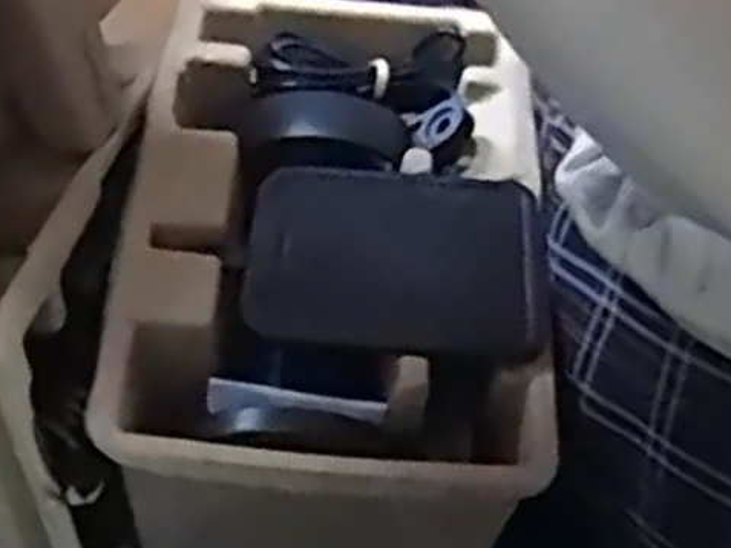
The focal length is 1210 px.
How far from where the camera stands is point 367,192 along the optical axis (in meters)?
0.441

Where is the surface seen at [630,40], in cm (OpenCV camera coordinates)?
(4.6, -4.1, 21.3)

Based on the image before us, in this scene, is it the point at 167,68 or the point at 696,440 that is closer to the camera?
the point at 696,440

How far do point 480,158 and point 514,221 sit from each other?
0.042 m

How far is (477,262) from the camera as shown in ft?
1.380

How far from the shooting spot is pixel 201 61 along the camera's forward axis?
475 millimetres

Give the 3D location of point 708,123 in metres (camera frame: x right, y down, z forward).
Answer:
(0.061, -0.027, 0.217)

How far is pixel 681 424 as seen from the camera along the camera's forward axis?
0.351m

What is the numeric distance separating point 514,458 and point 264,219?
0.121 m

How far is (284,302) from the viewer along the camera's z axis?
0.406 m

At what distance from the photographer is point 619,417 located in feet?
1.232

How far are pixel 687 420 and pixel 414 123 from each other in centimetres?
18.0

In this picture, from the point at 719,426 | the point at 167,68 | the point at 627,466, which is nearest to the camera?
the point at 719,426

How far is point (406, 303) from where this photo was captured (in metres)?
0.409

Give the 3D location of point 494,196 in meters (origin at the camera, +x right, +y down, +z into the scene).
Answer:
(0.047, -0.028, 0.443)

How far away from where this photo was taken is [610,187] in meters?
0.365

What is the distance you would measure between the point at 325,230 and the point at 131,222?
0.068m

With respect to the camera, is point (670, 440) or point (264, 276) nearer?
point (670, 440)

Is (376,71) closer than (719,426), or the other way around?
(719,426)

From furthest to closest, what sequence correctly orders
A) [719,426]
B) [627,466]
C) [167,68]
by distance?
1. [167,68]
2. [627,466]
3. [719,426]

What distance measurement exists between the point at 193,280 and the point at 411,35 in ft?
0.541

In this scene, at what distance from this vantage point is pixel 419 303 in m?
0.409

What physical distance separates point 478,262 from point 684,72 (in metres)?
0.212
